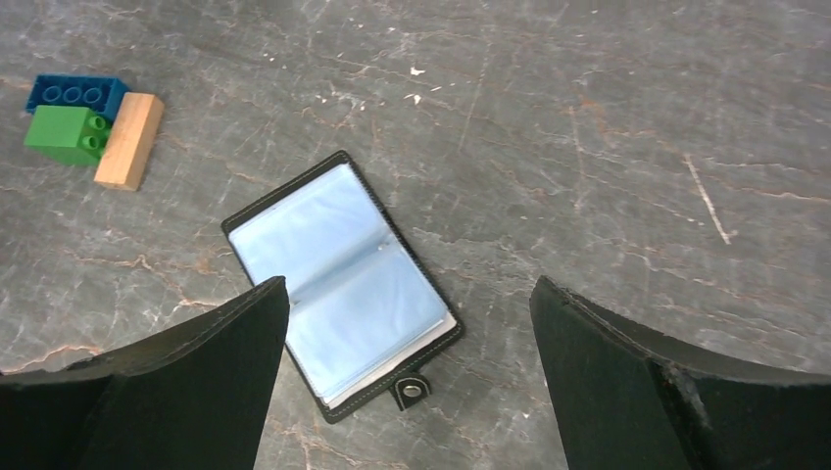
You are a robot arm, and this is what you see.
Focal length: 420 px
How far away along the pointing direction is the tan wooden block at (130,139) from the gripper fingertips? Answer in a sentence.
The axial distance from the jaws to the tan wooden block at (130,139) is 171 mm.
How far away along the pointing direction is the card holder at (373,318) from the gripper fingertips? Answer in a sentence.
The axial distance from the jaws to the card holder at (373,318) is 49 mm.
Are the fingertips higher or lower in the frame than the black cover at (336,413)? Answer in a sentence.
In the frame, the fingertips appear higher than the black cover at (336,413).
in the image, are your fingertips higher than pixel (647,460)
Yes.
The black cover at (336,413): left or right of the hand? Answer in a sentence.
Relative to the gripper, the black cover at (336,413) is on the left.
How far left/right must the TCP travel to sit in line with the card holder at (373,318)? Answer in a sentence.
With respect to the gripper tips, the lateral displacement of the card holder at (373,318) is 24 mm left.
